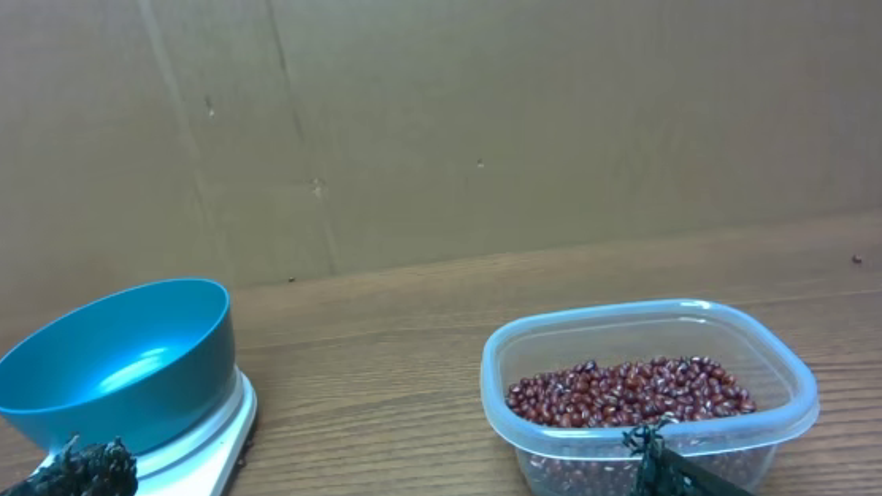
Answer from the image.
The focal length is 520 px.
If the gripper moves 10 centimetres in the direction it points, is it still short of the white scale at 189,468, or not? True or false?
true
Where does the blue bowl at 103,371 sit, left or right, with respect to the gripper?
I'm going with left.
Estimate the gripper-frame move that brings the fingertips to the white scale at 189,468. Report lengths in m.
Go 0.134 metres left, 0.185 metres down and 0.188 metres forward.
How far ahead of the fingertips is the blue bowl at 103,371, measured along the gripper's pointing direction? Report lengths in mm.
About 282 millimetres, forward only.
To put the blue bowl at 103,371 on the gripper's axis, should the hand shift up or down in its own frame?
To aim directly at the blue bowl at 103,371, the end effector must shift, in its own frame, down.
